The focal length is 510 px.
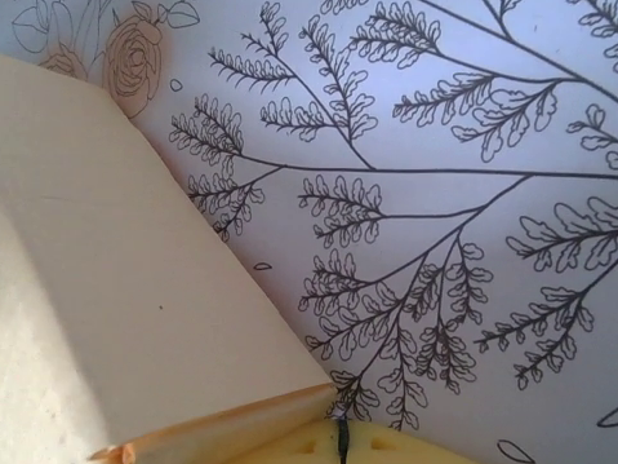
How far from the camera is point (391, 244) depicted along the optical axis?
0.288ft

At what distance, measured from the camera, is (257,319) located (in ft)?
0.314

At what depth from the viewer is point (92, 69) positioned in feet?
0.481

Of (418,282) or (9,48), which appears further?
(9,48)

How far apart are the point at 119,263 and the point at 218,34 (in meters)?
0.059

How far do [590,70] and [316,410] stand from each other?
7.1 centimetres

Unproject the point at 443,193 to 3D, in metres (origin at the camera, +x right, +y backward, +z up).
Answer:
(0.022, -0.082, 0.006)

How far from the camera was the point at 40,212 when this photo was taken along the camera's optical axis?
83 mm

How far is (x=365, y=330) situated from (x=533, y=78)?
50 mm

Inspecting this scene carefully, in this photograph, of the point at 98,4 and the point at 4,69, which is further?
the point at 98,4

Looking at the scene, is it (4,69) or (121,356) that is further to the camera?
(4,69)

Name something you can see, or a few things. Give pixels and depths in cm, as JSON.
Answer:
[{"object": "paper box", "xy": [71, 328], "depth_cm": 6.8}]

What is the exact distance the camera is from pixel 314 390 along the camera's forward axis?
0.089 metres

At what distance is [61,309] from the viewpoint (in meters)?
0.070

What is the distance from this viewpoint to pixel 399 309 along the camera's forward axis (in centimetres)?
8.7

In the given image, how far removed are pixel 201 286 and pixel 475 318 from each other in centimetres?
4.9

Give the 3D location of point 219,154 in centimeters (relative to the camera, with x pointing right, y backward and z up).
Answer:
(-2.0, -11.4, 1.7)

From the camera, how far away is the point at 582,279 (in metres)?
0.069
